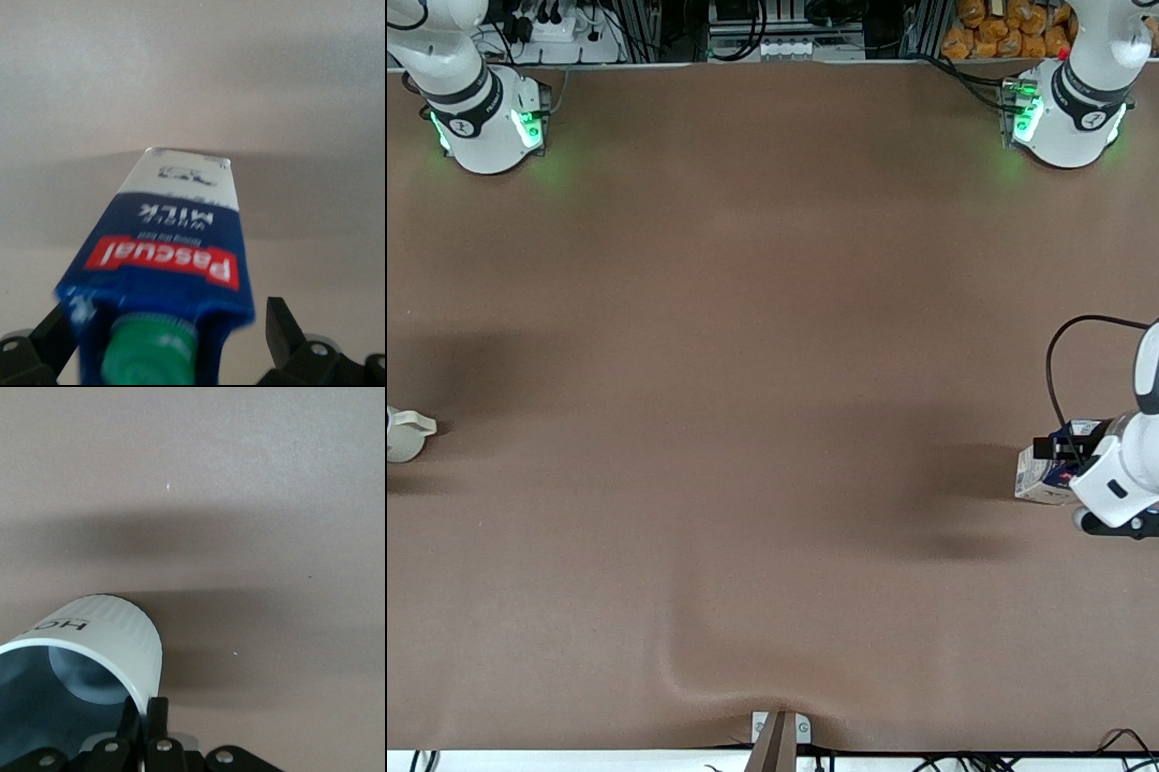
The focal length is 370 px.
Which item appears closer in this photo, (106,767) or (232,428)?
(106,767)

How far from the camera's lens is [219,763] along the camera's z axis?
0.106 m

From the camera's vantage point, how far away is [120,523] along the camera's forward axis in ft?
0.726

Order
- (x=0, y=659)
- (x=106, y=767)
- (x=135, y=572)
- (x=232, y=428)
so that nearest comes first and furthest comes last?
(x=106, y=767), (x=0, y=659), (x=232, y=428), (x=135, y=572)

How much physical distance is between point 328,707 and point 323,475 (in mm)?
146

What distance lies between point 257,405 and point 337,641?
0.482 feet

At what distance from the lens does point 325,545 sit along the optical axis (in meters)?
0.217

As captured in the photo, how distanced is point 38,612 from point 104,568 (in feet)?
0.187

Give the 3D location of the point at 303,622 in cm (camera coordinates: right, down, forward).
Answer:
(6.8, 2.7, 22.9)

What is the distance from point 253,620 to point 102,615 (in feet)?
0.314

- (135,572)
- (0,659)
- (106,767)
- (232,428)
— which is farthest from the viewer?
(135,572)

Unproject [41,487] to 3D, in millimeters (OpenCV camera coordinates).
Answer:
(-93, -56, 219)

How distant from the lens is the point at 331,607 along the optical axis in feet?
0.740

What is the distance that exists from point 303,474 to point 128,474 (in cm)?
10.0

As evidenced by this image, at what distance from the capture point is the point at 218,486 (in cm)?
21.2

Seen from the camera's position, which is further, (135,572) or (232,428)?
(135,572)

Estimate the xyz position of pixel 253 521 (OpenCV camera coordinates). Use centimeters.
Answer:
(3.6, -3.4, 21.6)

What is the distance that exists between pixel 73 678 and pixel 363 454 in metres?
0.215

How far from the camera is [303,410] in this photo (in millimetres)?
200

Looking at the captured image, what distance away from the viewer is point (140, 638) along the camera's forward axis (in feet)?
0.625

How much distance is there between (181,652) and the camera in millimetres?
240

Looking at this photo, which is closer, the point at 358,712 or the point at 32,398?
the point at 32,398

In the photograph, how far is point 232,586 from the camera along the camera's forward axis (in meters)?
0.226
